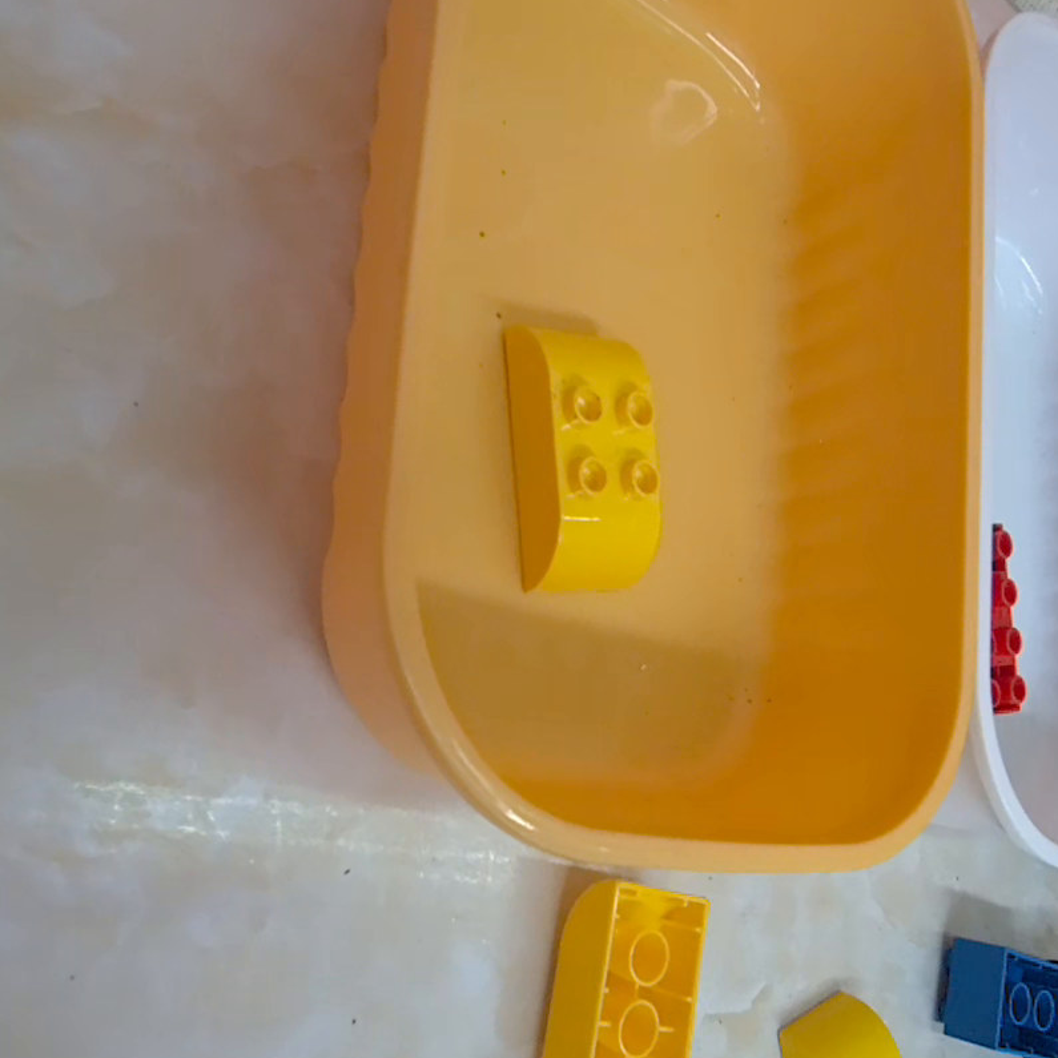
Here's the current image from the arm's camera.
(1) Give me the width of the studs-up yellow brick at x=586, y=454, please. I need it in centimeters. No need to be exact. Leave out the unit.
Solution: 4
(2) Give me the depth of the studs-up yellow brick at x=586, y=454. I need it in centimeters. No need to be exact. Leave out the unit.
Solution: 22
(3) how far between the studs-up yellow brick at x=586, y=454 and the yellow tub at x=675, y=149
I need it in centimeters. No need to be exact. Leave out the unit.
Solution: 11
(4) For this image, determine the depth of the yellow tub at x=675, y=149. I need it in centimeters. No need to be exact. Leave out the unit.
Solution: 27
